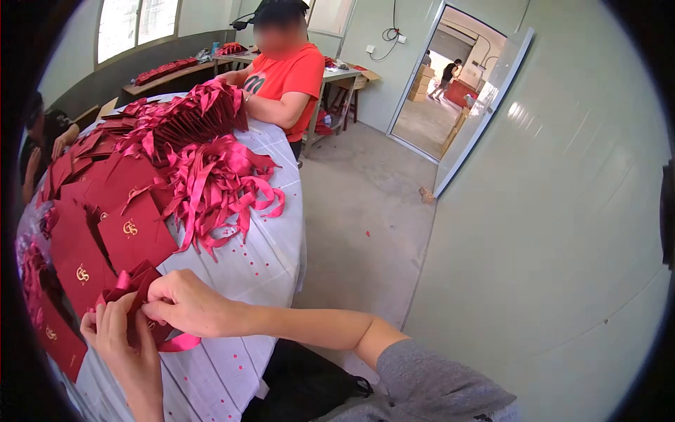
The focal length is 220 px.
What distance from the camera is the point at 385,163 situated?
2.29m

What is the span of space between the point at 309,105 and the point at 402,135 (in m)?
2.45

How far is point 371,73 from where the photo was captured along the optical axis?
202.5 centimetres

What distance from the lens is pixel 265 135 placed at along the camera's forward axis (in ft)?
1.89

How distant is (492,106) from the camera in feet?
4.29

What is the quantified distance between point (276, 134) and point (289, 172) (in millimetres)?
177

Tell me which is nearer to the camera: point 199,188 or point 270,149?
point 199,188

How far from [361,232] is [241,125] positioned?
114.6cm

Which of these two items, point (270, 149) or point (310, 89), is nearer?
point (270, 149)

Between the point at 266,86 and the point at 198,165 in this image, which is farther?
the point at 266,86

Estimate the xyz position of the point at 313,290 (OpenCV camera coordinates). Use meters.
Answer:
(-0.196, 0.446, 1.200)

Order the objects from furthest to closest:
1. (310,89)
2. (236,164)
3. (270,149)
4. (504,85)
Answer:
1. (504,85)
2. (310,89)
3. (270,149)
4. (236,164)

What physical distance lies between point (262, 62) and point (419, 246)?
5.184ft

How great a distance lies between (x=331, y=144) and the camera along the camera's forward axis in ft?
7.50

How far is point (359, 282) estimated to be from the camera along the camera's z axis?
4.103 feet

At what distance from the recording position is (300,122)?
0.84 meters

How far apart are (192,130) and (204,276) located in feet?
1.28

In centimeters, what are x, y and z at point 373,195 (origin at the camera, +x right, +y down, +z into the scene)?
(23.3, -16.1, 188.0)

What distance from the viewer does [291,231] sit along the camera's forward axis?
1.305ft

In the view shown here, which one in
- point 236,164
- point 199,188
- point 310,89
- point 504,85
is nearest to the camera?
point 199,188

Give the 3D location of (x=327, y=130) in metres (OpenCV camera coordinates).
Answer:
(-0.195, -0.824, 2.035)

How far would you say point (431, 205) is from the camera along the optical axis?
78.18 inches

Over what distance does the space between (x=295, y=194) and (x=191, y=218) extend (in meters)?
0.23
